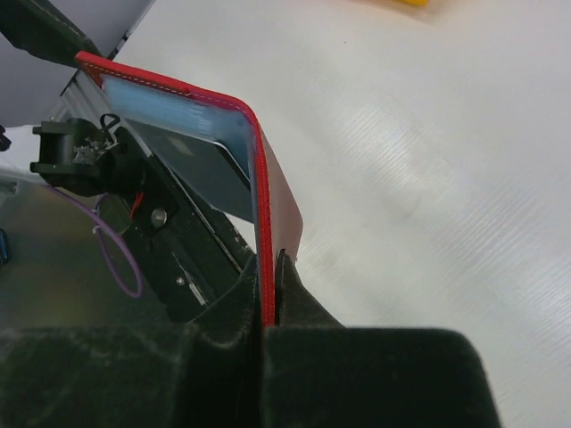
Taking depth into account, point (70, 323) and point (4, 111) are 40.5 centimeters apart.
Point (4, 111) is at a depth of 63.3 centimeters.
Looking at point (362, 155) and point (70, 323), the one further back is point (70, 323).
Looking at point (225, 154) and point (325, 69), the camera sits closer to point (225, 154).
Measured from the camera, point (218, 254) is 46.8 centimeters away.
From the lens, point (367, 215) is about 38.7 centimeters away.
